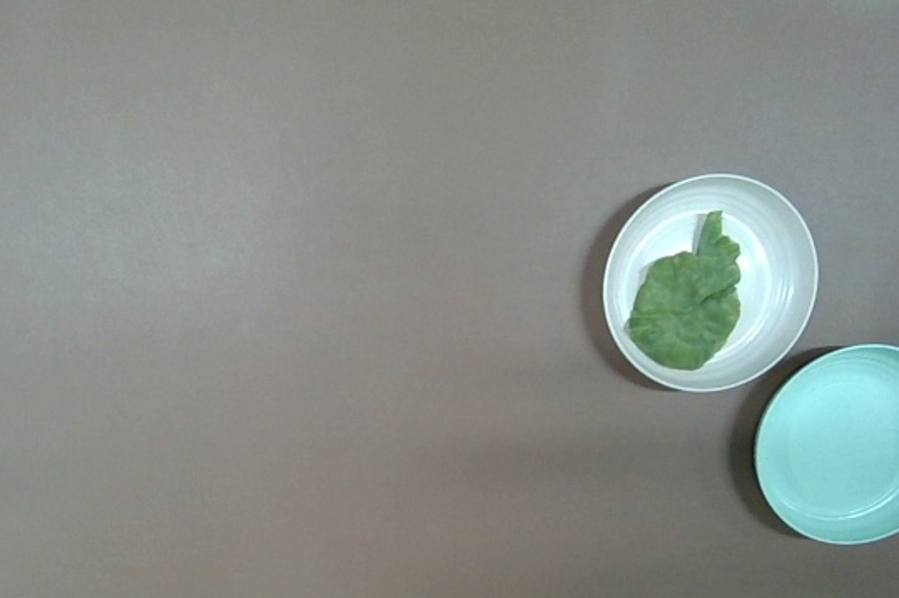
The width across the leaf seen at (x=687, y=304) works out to 5 inches.
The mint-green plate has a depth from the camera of 25 inches.
